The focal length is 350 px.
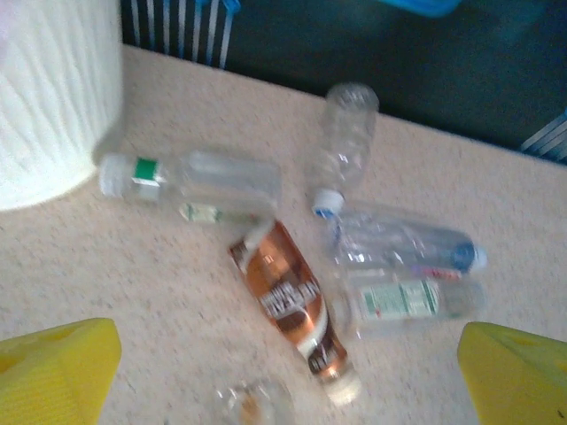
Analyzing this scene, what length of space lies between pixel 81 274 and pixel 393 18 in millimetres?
427

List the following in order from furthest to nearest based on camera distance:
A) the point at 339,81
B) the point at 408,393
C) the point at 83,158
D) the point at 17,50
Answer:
the point at 339,81, the point at 408,393, the point at 83,158, the point at 17,50

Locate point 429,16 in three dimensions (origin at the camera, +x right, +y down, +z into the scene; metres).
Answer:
(0.169, -0.226, 0.395)

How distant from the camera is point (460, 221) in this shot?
45.1 centimetres

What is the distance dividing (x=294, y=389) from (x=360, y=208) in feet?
0.699

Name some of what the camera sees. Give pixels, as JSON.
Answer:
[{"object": "green neck band", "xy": [146, 169]}]

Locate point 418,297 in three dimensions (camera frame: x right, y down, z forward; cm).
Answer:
(12.3, 7.7, 31.2)

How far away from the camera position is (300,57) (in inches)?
17.76

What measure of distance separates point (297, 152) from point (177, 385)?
282mm

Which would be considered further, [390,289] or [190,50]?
[190,50]

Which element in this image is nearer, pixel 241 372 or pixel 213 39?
pixel 241 372

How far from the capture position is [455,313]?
34.7 centimetres

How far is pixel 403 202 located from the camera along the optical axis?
1.441ft

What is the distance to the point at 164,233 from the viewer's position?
33.6 centimetres

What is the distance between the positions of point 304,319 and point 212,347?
8.7 cm

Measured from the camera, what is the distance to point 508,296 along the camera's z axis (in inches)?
16.33

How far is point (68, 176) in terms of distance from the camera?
31.0 centimetres

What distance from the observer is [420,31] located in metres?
0.411
